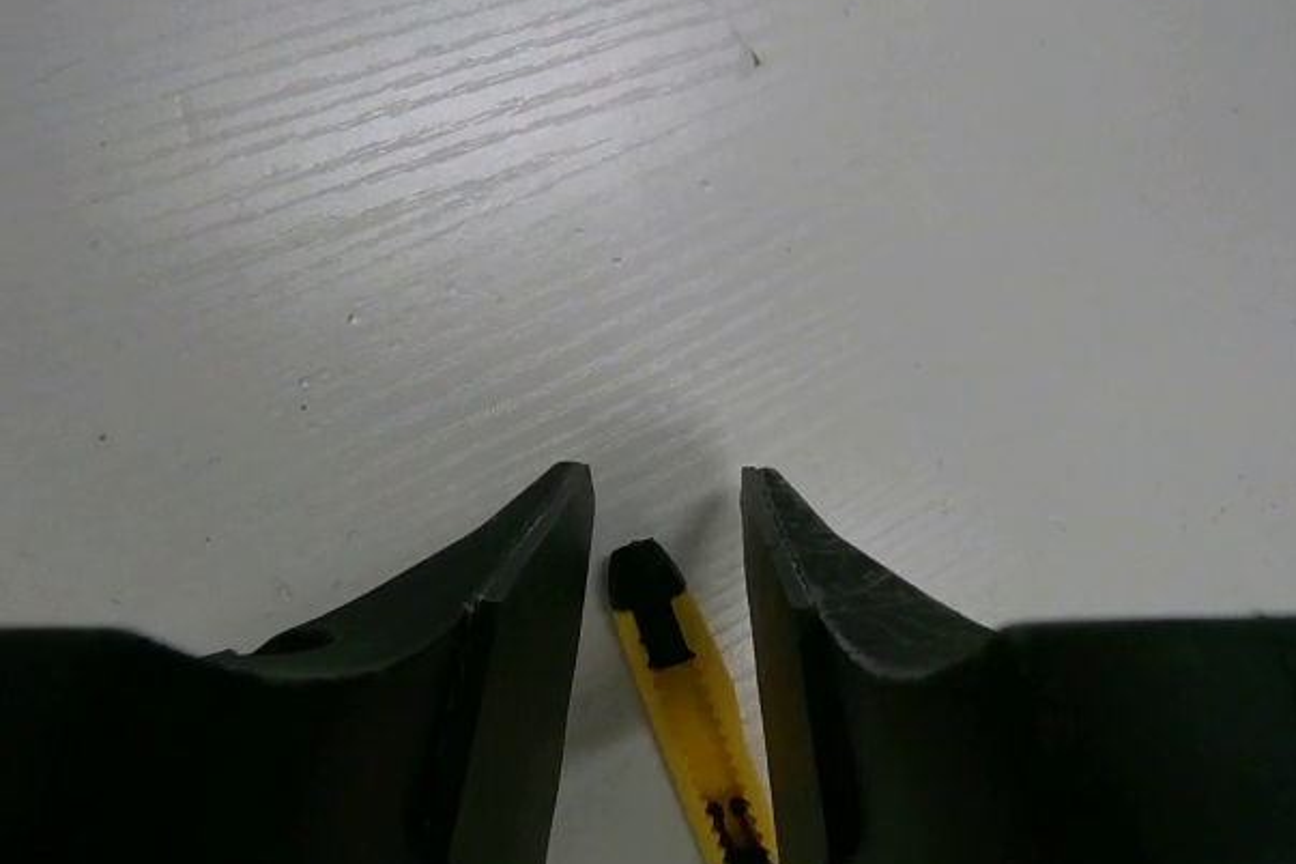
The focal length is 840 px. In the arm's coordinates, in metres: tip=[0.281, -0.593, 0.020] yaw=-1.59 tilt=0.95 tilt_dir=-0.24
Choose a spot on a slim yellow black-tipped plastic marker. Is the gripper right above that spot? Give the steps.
Slim yellow black-tipped plastic marker: at (660, 626)
Where the gripper would land: (655, 480)
Gap right in the image ≈ 0.000 m
Gap up in the image ≈ -0.026 m
Image right, in the arm's axes = (cos(yaw), sin(yaw)) = (cos(-1.59), sin(-1.59)) = (-0.019, -1.000)
Image up, in the arm's axes = (-sin(yaw), cos(yaw)) = (1.000, -0.019)
Move = gap right * image right + gap up * image up = 0.000 * (-0.019, -1.000) + (-0.026) * (1.000, -0.019) = (-0.026, 0.000) m
New position = tip + move = (0.281, -0.593) + (-0.026, 0.000) = (0.255, -0.593) m
Distance to move = sqrt((-0.026)^2 + 0.000^2) = 0.026 m
Lined up (within 0.02 m)? 0.026 >= 0.02, so no
